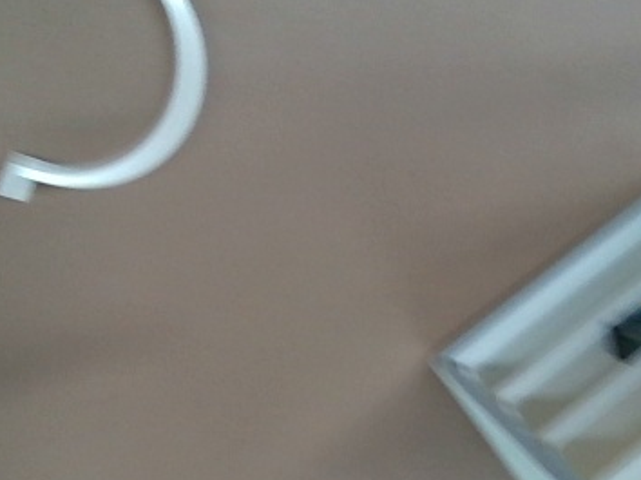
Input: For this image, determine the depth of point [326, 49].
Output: It's 51.0 centimetres away.
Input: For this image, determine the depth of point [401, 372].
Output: It's 61.2 centimetres away.
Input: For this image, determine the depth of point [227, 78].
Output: It's 49.7 centimetres away.
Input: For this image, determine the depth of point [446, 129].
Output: It's 55.4 centimetres away.
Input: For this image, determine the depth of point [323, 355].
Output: It's 58.5 centimetres away.
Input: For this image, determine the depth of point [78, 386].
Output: It's 53.2 centimetres away.
